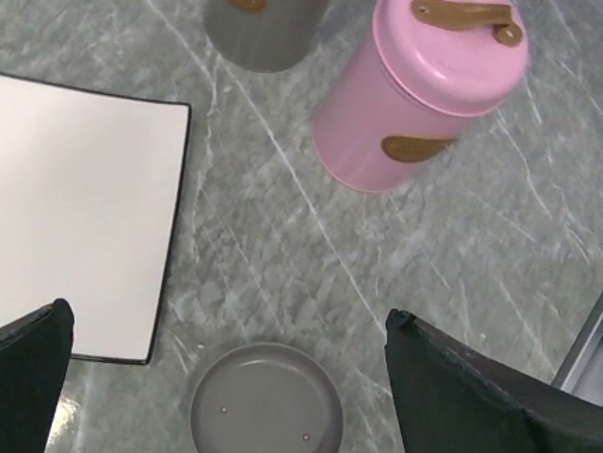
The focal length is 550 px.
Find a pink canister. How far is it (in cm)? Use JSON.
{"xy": [442, 55], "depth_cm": 34.3}
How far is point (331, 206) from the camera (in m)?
0.482
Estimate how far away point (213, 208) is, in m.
0.459
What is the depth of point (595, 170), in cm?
55.4
